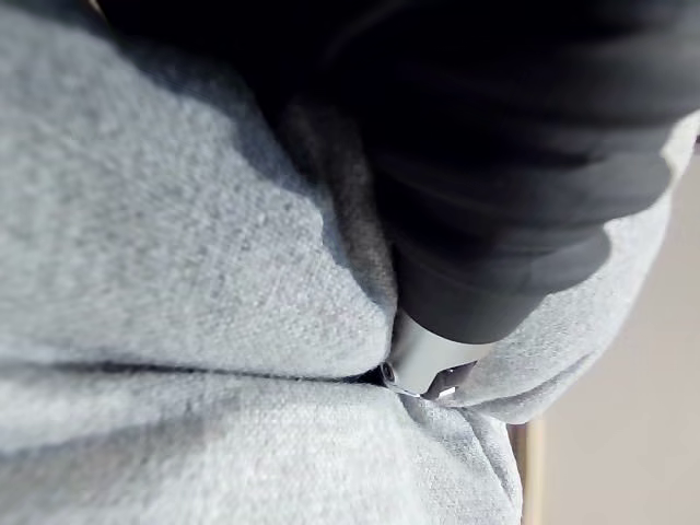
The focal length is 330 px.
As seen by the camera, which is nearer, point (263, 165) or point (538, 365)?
point (263, 165)

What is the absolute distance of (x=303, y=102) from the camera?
6.1 centimetres

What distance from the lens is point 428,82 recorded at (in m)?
0.051

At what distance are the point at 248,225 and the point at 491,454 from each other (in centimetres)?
10.4

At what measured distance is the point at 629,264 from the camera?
0.240 feet

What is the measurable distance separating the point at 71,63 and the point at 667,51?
0.239ft

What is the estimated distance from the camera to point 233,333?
0.194 ft

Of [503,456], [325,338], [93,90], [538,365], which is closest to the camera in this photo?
[93,90]

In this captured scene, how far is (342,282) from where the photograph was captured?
0.199 ft

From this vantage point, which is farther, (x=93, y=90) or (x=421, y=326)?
(x=421, y=326)

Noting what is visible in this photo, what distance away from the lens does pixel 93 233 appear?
0.047 metres

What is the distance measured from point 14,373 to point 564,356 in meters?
0.106

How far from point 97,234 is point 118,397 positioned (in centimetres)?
2.7

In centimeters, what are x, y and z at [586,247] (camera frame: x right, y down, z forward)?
(4.2, -0.5, 6.2)

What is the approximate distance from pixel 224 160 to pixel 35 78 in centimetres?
2.2

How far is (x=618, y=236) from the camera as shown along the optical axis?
2.72 inches

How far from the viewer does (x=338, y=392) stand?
0.069 metres

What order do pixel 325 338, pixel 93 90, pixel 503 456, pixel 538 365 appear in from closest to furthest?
pixel 93 90
pixel 325 338
pixel 538 365
pixel 503 456

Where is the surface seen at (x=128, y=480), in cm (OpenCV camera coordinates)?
(-3.6, 3.2, 5.1)

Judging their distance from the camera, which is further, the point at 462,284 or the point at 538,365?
the point at 538,365

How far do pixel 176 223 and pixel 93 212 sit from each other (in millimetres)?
10

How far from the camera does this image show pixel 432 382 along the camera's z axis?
88 millimetres

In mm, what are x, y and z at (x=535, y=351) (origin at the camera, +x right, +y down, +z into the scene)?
(44, 20, 82)
